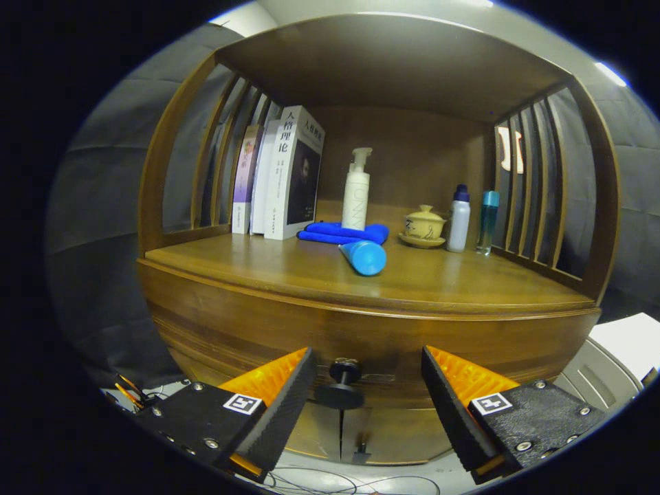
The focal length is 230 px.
> What's the extra depth of the point at (232, 126) beyond the countertop @ (458, 285), in mm? Leave out the unit.
140
> Next: the white pump bottle @ (357, 192) or the blue tube @ (364, 257), which is closer to the camera?
blue tube
> Work out how far the white pump bottle @ (357, 192) is from the point at (498, 188). Report lengths in mm. Leave out the unit.
313
> What distance separates the lidded cup @ (425, 225) from the camera, in mm? Leave out the unit.
348
> In terms of distance to the camera, which is greater: the point at (276, 212) or the point at (425, 142)?
point at (425, 142)
> Assess if the point at (498, 188) is at a larger distance from the camera than the point at (491, 261). Yes or no?
Yes
